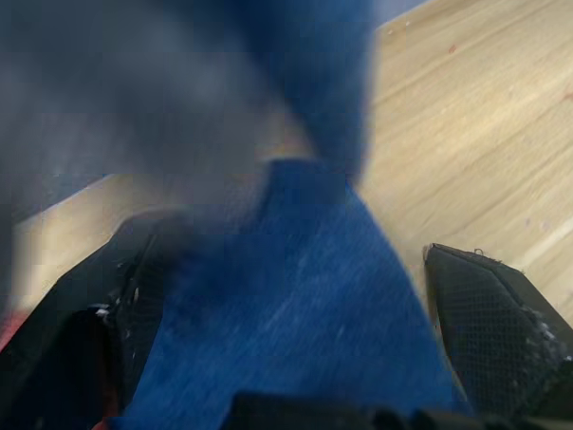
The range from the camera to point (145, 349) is 3 inches.
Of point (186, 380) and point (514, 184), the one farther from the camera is point (514, 184).
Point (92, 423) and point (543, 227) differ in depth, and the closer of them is point (92, 423).
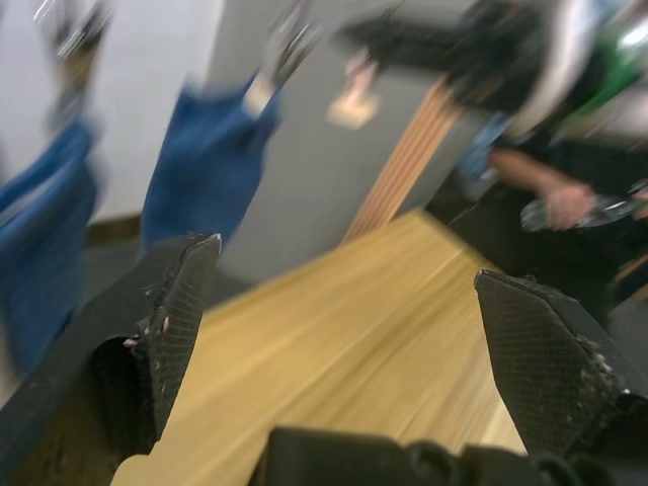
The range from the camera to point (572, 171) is 34 inches.
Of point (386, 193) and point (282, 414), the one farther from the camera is point (386, 193).
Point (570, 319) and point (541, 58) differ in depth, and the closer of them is point (570, 319).
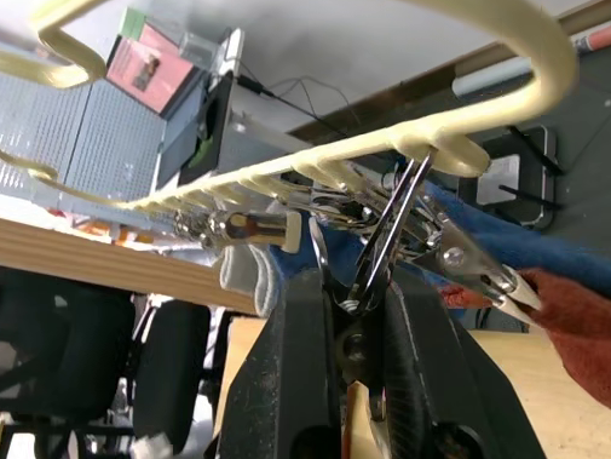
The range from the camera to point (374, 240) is 4 inches.
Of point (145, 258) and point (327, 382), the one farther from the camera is point (145, 258).
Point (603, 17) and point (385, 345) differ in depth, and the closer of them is point (385, 345).
